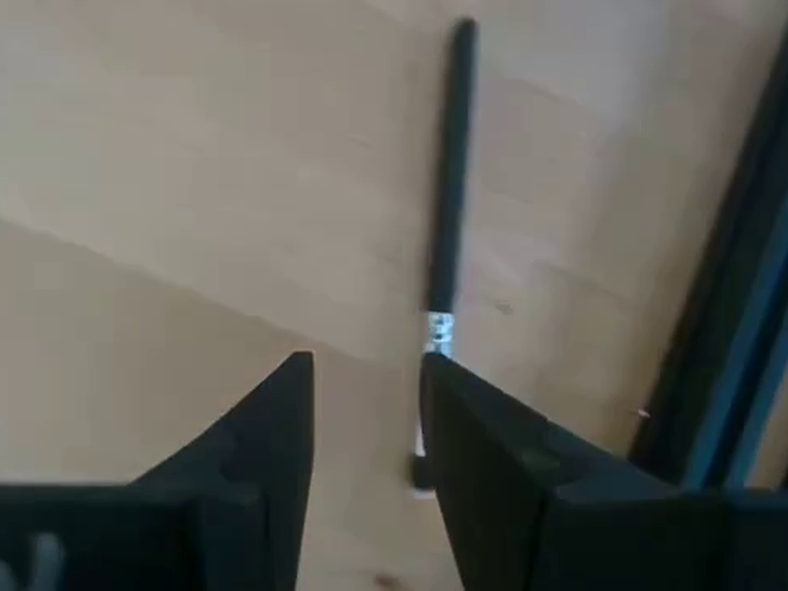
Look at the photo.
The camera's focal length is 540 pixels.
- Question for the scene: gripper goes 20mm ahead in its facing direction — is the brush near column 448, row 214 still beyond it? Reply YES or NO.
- YES.
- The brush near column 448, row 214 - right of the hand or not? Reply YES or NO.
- YES.
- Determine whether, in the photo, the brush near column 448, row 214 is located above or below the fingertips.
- Above.
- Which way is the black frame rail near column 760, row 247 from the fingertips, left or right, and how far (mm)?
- Right by 118mm.
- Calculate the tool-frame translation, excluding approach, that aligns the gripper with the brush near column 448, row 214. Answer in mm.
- Right by 27mm, then up by 23mm.
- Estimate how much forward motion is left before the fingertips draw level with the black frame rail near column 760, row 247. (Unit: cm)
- 5.3cm.
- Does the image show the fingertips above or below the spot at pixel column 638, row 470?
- Above.
